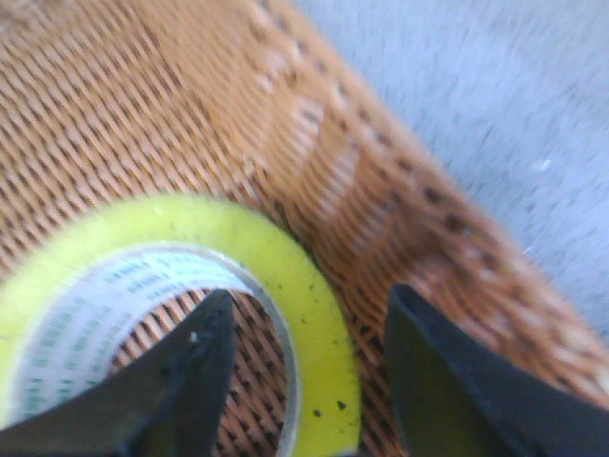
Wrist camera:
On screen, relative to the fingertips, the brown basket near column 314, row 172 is higher.
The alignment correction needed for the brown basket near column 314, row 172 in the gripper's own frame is 5 mm to the right and 25 mm up.
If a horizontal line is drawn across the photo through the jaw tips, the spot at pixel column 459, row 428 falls below it.
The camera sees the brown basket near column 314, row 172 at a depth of 167 mm.
